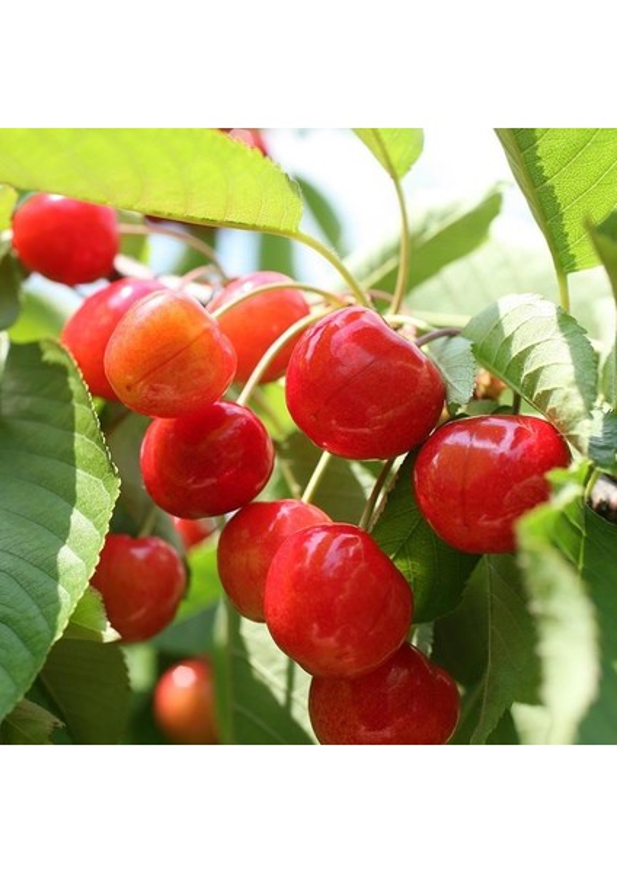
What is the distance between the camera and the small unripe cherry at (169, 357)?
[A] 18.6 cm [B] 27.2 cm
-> B
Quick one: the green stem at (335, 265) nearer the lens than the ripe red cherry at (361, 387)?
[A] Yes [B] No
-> B
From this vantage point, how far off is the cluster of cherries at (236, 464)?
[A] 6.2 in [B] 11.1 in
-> B
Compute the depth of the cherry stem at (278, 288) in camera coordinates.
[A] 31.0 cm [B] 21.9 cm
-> A
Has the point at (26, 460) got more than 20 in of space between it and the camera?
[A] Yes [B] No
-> B
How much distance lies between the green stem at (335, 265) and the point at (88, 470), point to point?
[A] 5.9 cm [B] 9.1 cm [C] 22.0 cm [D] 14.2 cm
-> A
